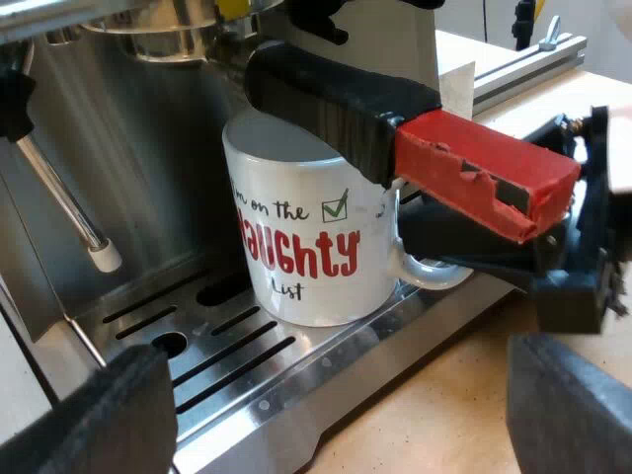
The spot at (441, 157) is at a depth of 16 cm.
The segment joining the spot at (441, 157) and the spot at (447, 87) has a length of 38 cm.
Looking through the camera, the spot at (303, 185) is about 25 cm away.
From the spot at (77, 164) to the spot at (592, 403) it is 26 cm.
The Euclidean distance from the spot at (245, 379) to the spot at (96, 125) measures 14 cm.
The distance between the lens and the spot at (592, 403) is 9 cm.
